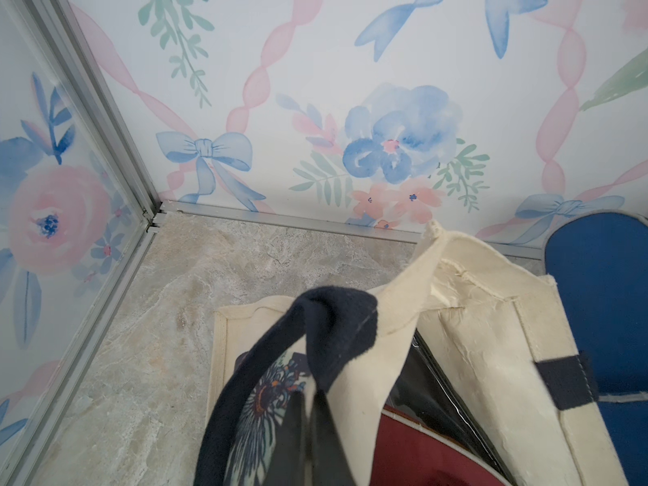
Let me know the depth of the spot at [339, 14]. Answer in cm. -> 27.8 centimetres
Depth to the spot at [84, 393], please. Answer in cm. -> 28.2 centimetres
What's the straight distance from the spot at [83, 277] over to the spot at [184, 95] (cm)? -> 27.2 centimetres
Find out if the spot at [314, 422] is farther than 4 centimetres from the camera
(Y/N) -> Y
